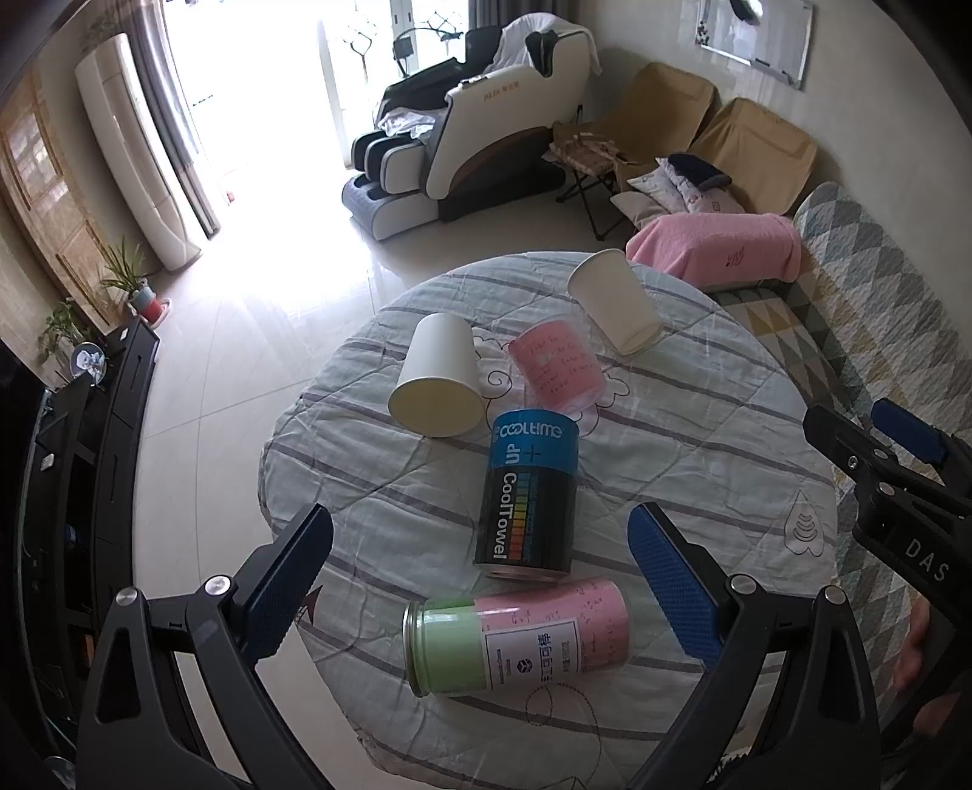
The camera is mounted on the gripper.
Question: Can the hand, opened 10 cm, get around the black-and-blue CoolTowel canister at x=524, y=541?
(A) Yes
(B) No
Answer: (A) Yes

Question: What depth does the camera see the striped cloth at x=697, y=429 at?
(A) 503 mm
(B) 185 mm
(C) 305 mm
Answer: (C) 305 mm

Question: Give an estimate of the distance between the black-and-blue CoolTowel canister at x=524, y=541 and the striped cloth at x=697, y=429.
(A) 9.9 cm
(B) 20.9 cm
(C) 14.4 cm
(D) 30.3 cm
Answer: (B) 20.9 cm

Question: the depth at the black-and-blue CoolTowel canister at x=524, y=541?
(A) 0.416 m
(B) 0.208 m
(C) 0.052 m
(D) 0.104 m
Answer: (B) 0.208 m

